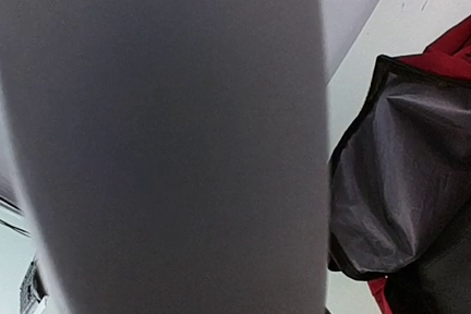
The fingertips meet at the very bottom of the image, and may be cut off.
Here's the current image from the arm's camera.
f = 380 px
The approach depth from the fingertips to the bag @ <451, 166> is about 20 centimeters.
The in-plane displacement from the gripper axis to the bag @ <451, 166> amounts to 23 centimeters right and 9 centimeters down.
